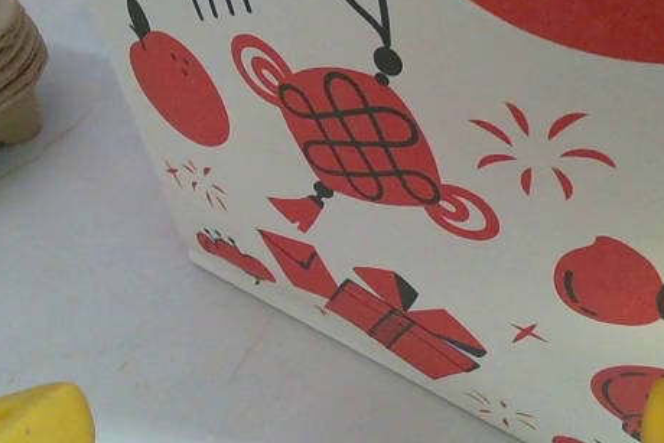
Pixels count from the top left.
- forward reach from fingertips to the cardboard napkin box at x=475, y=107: 1.1 inches
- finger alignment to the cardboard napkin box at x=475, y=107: 0.8 inches to the right; 1.7 inches up
